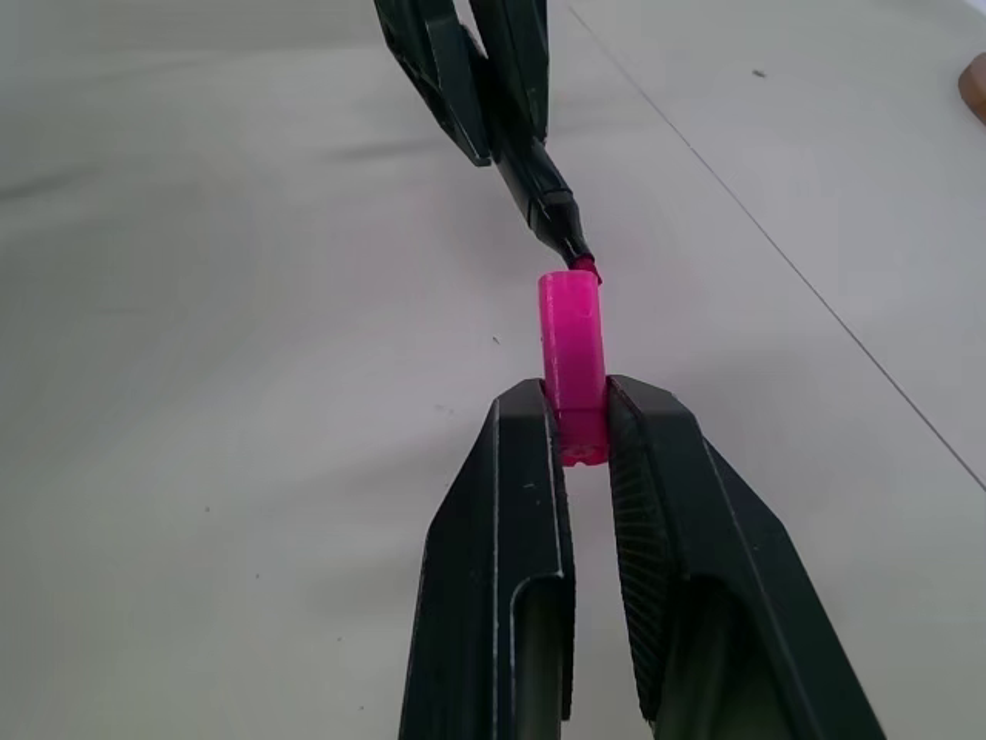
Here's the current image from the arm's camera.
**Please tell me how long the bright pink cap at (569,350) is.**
around 3.2 cm

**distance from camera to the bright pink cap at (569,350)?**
around 9.8 cm

